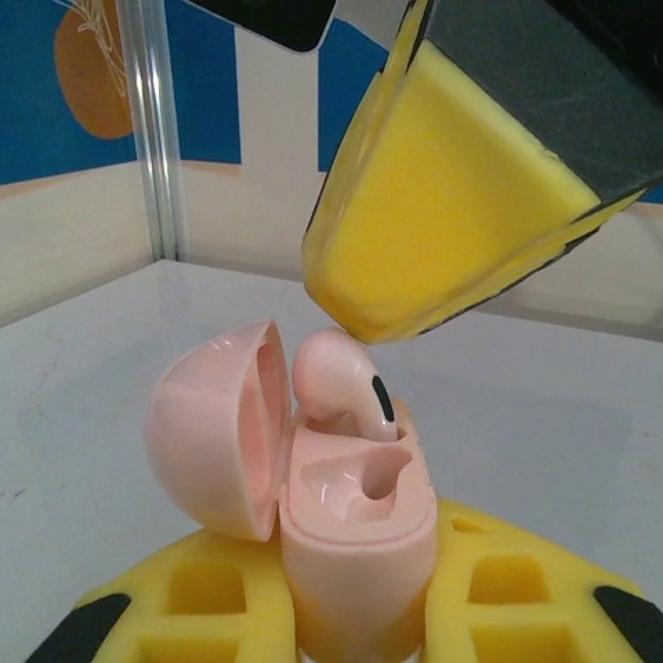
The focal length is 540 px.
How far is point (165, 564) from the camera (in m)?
0.068
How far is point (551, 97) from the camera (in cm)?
8.2
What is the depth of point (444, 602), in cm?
6.1
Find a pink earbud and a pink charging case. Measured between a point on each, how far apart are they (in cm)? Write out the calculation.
Pink earbud: at (336, 380), depth: about 7.9 cm
Pink charging case: at (359, 546), depth: about 6.1 cm
Difference in the image plane: about 1.7 cm
Depth difference = 7.9 - 6.1 = 1.8 cm
Straight-line distance = sqrt(difference in the image plane^2 + depth difference^2) = sqrt(1.7^2 + 1.8^2) = 2.5 cm
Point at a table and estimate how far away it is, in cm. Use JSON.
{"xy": [629, 401], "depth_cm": 44.3}
